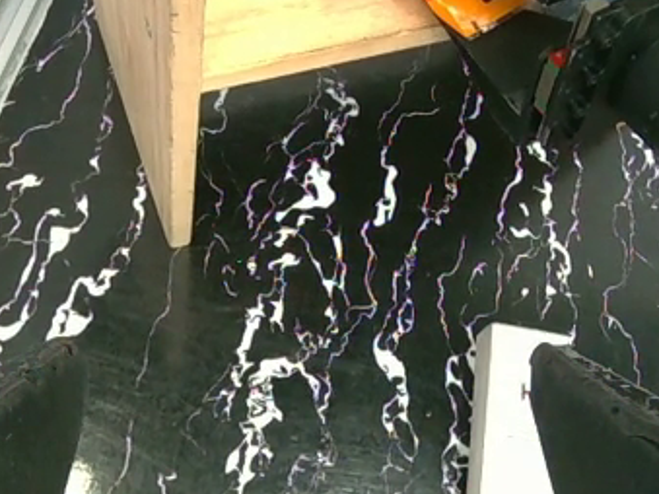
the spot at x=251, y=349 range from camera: 0.520 m
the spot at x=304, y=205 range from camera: 0.565 m
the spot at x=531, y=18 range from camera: 0.358 m
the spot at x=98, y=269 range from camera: 0.519 m
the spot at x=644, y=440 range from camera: 0.100 m
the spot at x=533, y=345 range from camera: 0.521 m
